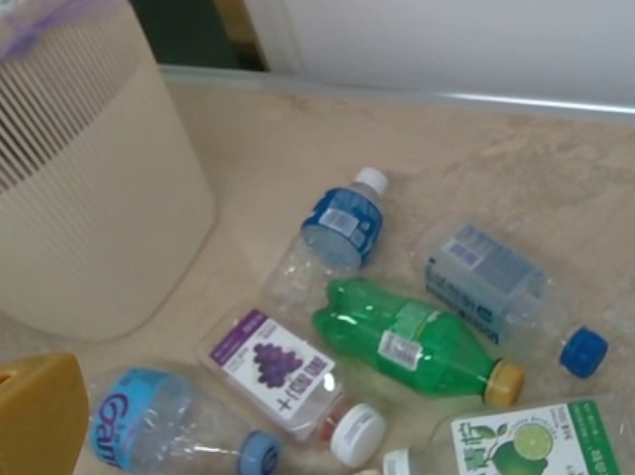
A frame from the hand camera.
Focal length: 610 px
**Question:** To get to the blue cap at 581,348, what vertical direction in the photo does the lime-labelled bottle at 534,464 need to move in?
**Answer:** Up

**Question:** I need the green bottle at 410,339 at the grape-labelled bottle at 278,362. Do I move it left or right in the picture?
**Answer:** Left

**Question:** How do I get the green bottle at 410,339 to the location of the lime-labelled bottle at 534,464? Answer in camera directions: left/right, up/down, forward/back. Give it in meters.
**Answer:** Right by 0.070 m, then down by 0.059 m, then back by 0.060 m

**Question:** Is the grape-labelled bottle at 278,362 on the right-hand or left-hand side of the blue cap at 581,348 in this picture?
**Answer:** Left

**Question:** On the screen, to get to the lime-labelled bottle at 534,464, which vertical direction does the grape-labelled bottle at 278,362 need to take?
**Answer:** Down

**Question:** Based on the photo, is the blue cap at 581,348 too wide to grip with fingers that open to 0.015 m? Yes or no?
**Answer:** Yes

